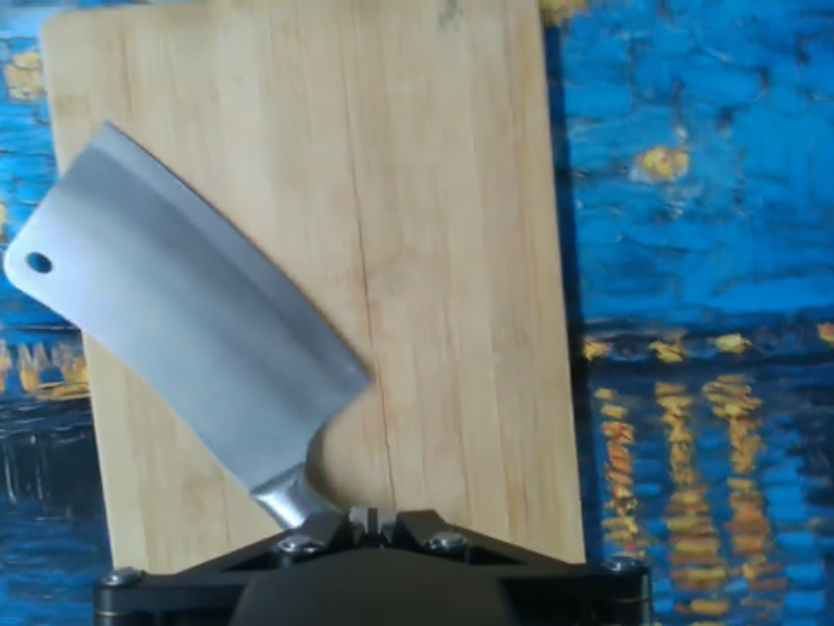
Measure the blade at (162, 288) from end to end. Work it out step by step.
Actual size ≈ 16.7 cm
Opposite edges: (51, 191), (318, 426)
Apparent size = √((318 - 51)² + (426 - 191)²) = 356 px
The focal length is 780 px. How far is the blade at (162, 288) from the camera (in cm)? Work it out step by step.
Distance = focal length · actual size / apparent size = 780 · 16.7 / 356 = 36.6 cm
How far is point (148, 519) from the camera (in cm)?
38.5
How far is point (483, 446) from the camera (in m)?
0.39
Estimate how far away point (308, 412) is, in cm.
38.0
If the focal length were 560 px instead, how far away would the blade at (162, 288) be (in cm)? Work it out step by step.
Distance = focal length · actual size / apparent size = 560 · 16.7 / 356 = 26.3 cm
